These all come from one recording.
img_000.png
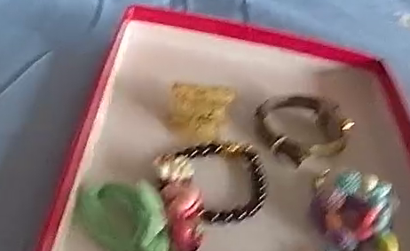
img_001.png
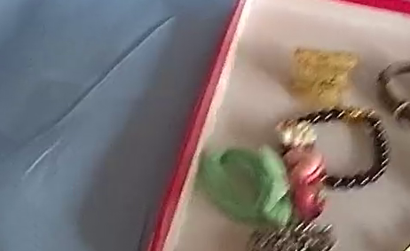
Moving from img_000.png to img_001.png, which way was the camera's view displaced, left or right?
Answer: left
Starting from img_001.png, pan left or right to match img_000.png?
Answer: right
